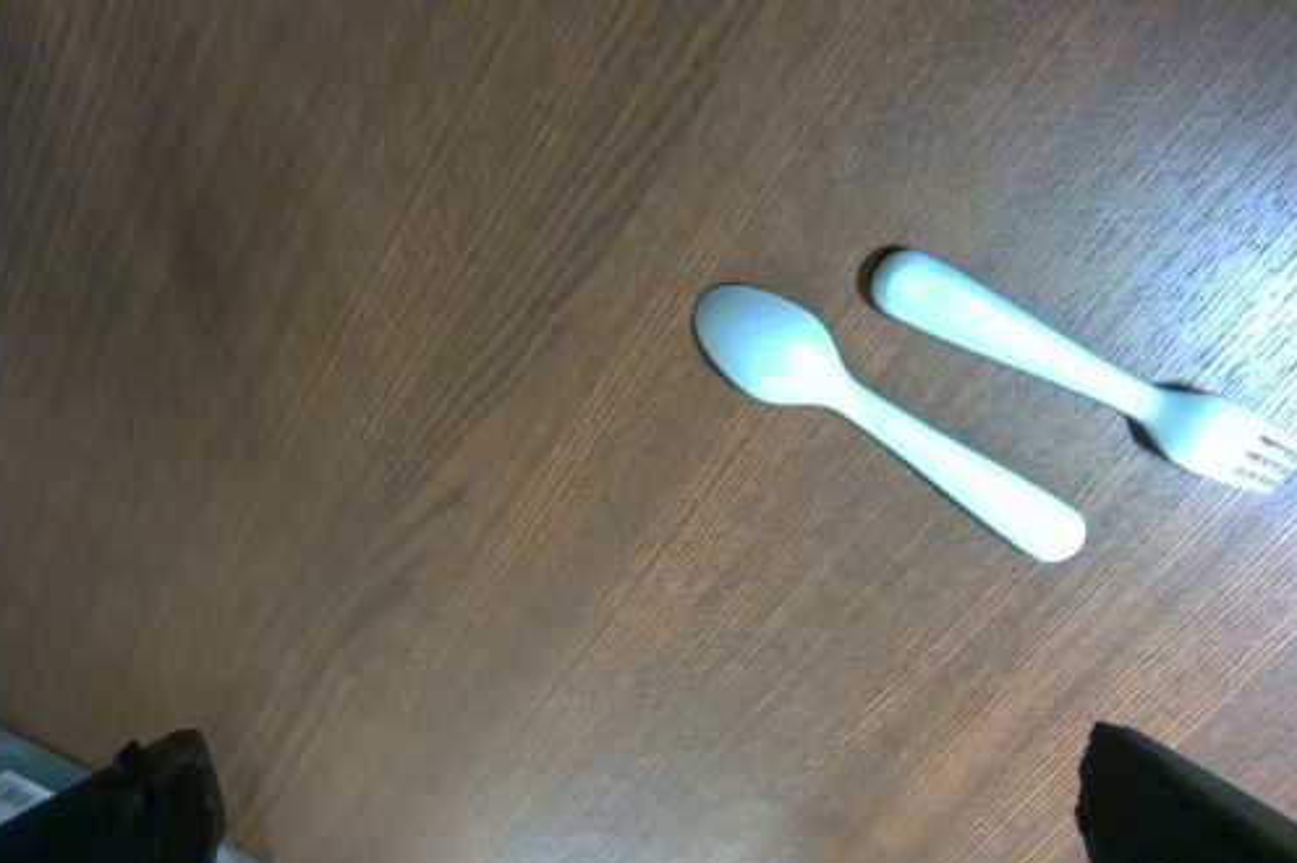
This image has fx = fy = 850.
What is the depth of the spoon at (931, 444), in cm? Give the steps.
Physical size ≈ 15.8 cm
Endpoints: (700, 306), (1083, 536)
Size in pixels = √((1083 - 700)² + (536 - 306)²) = 447 px
Depth = focal length · physical size / size in pixels = 850 · 15.8 / 447 = 30.0 cm
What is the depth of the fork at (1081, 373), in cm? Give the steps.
Physical size ≈ 15.8 cm
Endpoints: (874, 274), (1289, 473)
Size in pixels = √((1289 - 874)² + (473 - 274)²) = 460 px
Depth = focal length · physical size / size in pixels = 850 · 15.8 / 460 = 29.2 cm
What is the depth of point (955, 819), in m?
0.352
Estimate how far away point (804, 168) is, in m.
0.272
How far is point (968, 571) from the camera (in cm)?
31.3
